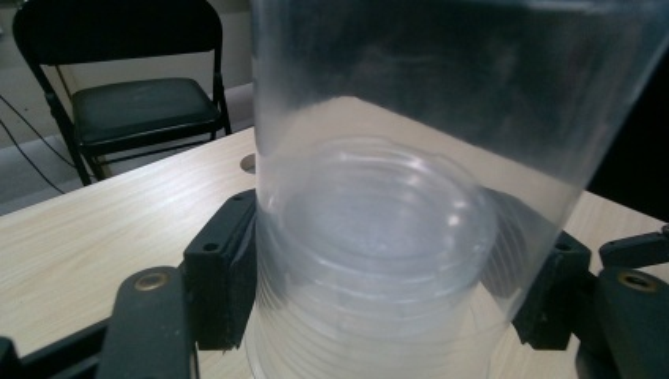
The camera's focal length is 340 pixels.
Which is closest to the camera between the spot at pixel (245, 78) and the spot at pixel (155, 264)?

the spot at pixel (155, 264)

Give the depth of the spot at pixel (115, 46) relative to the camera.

about 0.786 m

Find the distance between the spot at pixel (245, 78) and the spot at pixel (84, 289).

about 1.506 m

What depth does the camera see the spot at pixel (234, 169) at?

about 0.397 m

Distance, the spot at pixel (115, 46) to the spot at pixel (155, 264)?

about 0.732 m

